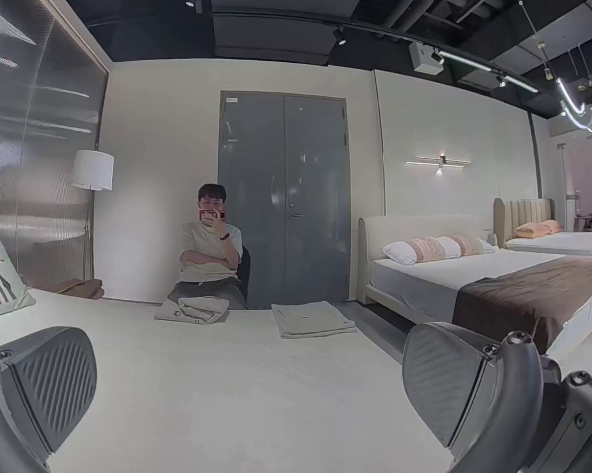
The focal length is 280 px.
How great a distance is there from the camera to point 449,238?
2894 millimetres

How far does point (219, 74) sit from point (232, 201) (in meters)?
1.460

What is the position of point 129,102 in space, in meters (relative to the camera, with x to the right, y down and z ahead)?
(-1.824, -1.450, 2.440)

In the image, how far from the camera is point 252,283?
2.887 metres

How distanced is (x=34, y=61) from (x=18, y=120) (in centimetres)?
50.4

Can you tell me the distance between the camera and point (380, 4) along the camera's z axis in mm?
2661

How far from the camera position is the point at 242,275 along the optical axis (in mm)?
1861

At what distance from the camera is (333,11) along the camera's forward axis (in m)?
1.968

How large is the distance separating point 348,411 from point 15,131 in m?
2.320

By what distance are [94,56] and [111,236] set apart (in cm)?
198.4

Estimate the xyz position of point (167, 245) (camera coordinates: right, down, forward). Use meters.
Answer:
(-1.302, 0.117, 2.645)

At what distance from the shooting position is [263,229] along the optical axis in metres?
2.880

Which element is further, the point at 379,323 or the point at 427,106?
the point at 427,106

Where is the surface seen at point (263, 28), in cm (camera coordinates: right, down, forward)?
(-25.3, -202.4, 219.0)

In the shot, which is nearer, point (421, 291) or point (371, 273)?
point (421, 291)

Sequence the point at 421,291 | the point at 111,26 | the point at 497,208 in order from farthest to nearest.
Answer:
the point at 497,208
the point at 111,26
the point at 421,291

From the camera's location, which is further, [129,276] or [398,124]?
[398,124]

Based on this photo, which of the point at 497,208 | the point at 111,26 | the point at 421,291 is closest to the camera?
the point at 421,291

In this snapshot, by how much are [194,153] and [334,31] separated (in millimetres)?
1856

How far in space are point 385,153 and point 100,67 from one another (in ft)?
11.421

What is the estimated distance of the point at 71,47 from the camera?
4.982ft

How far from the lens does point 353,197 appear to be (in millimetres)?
3077

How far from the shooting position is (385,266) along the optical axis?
2639 mm
